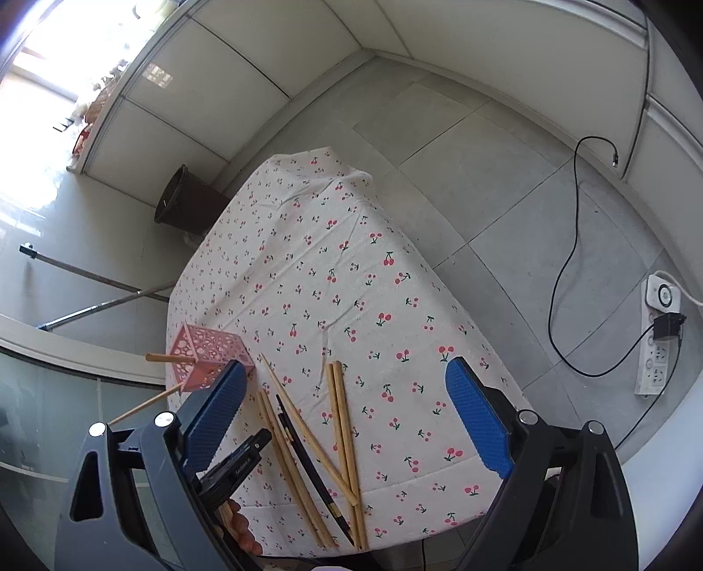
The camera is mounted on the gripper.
Work out how far the basket at column 211, row 356 is from the camera's viewpoint. Answer in inches. Reply in plain English.
Estimated at 12.5 in.

Find the real distance, not the image one, between the dark bin at column 185, row 204 and the basket at column 211, row 356. Answer in inches. Reply in plain English.
32.3 in

How distant is the surface at column 415, row 502 from the surface at column 386, row 59? Answer in inches. Reply in plain English.
Roughly 55.1 in in a straight line.

Compute the depth of the surface at column 415, row 502 in camera coordinates. Answer in inches. Reply in plain English.
Estimated at 8.0 in.

Estimate how far from the lens the surface at column 544, row 299 is. Answer in inches. Reply in plain English.
Approximately 15.8 in.

Report the depth value at the dark bin at column 185, row 204. Answer in inches. Reply in plain English.
It's about 34.2 in away.

Estimate how far from the lens the surface at column 386, row 59 is. Answer in inches. Reply in plain English.
The camera is 33.8 in from the surface at column 386, row 59.

